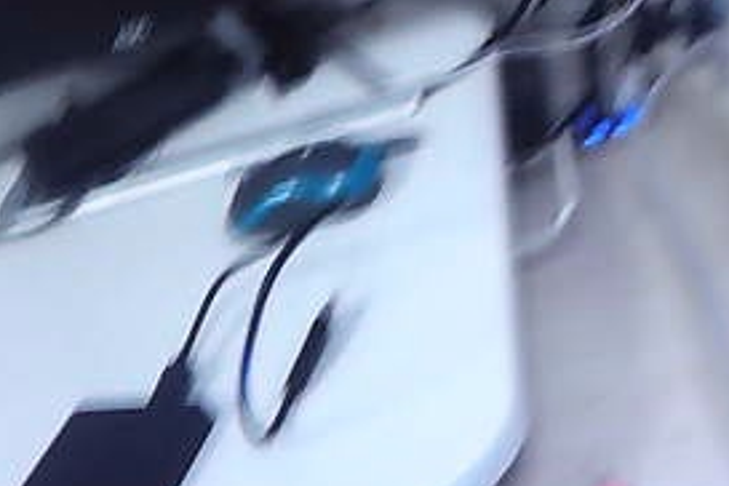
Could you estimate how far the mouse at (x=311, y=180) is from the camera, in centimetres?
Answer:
67.5 cm from the camera.
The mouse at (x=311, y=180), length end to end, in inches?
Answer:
around 4.5 in
